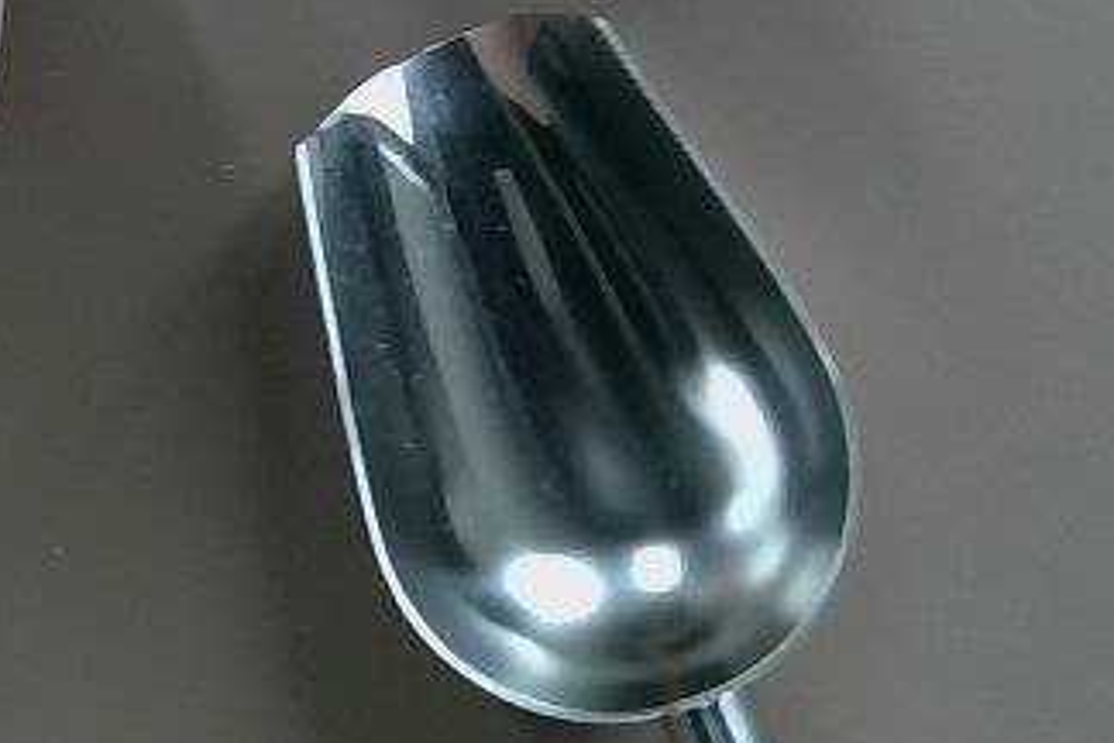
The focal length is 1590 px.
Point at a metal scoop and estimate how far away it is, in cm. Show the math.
Pixel: (589, 400)
Endpoints: (439, 650), (841, 557)
Size in the image = sqrt((841 - 439)^2 + (650 - 557)^2) = 413 px
Physical size: about 8.0 cm
Depth = focal length * physical size / size in the image = 1590 * 8.0 / 413 = 30.8 cm
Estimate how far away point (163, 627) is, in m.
0.369
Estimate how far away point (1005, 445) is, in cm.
33.5
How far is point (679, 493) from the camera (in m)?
0.322
